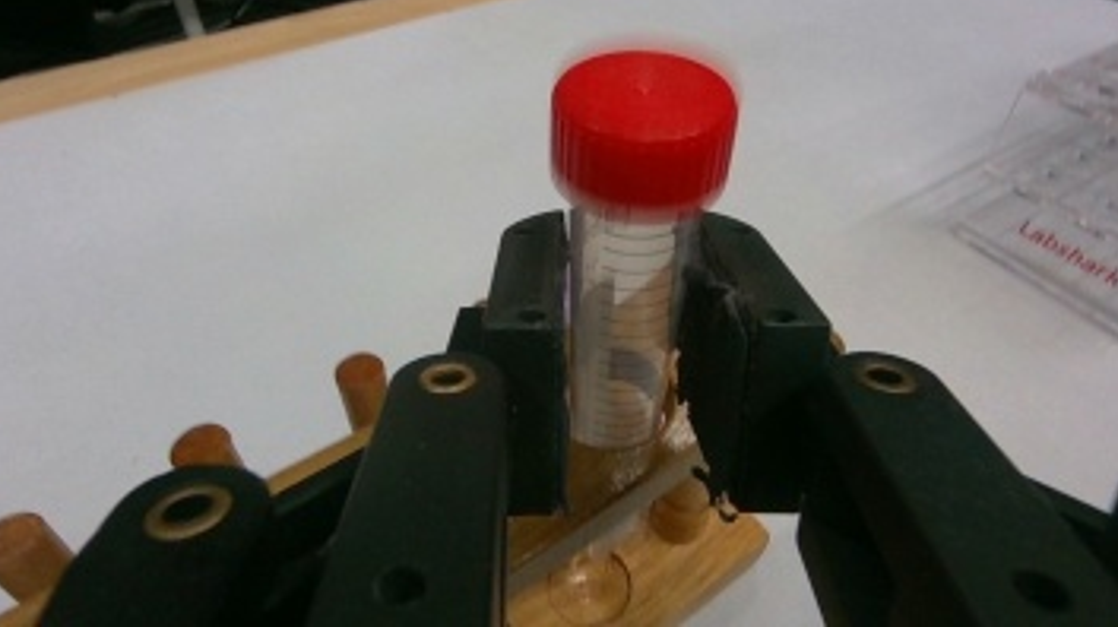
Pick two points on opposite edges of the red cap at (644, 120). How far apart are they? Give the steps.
Physical size ~ 1.6 cm
Edge pixels: (644, 52), (644, 213)
Apparent size = 213 - 52 = 161 px
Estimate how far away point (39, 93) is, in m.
0.393
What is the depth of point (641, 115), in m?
0.064
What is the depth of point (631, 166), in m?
0.064
